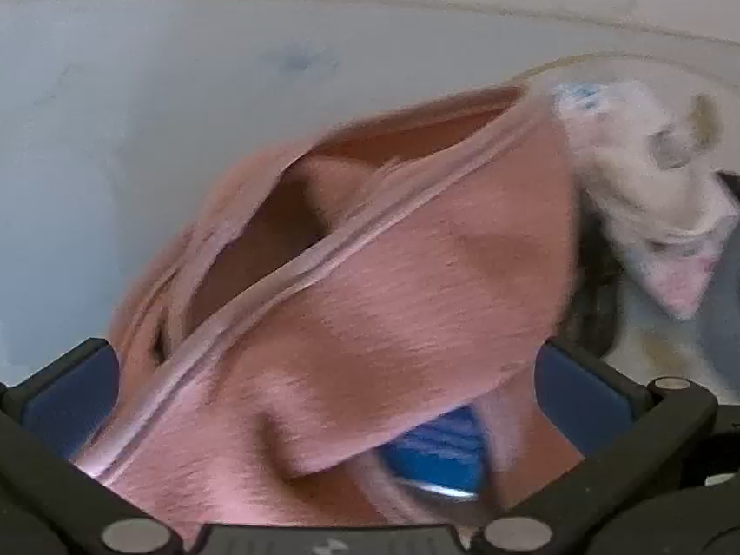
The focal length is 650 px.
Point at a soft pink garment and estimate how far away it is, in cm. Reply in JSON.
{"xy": [370, 278], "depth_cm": 18.5}
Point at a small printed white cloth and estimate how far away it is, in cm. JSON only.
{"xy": [670, 215], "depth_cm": 22.3}
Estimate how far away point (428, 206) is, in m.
0.19
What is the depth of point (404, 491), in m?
0.17
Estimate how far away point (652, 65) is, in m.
0.29
